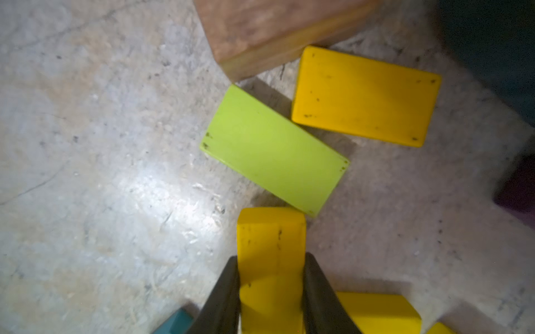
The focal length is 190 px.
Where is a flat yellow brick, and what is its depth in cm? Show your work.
Location: (364, 96)
Edge pixels: (296, 83), (432, 112)
Size in pixels = √((432 − 296)² + (112 − 83)²) = 139 px
Real size ≈ 6.0 cm
Distance = focal length × real size ÷ size in pixels = 190 × 6.0 ÷ 139 = 8.2 cm
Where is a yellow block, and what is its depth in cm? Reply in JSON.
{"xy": [270, 230], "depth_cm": 7.8}
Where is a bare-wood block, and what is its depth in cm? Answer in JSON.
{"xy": [274, 31], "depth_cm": 6.1}
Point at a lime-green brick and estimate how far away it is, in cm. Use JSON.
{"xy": [274, 150], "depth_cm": 8.0}
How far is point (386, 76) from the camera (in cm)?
7.8
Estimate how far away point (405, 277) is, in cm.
10.8
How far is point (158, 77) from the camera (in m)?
0.09
